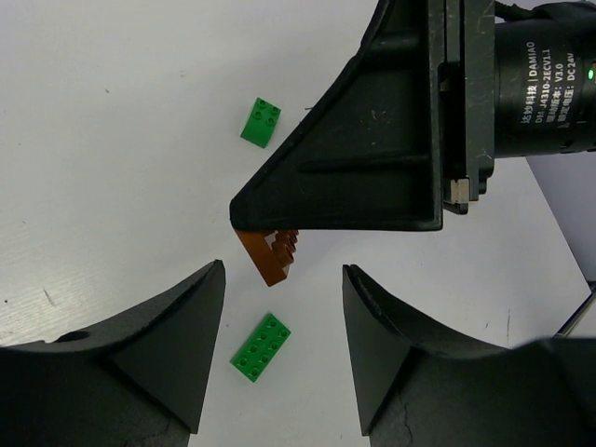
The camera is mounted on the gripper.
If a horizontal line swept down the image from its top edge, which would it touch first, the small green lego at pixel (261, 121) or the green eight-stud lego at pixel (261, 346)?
the small green lego
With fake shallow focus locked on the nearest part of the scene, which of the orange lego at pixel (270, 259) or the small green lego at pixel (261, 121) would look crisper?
the orange lego
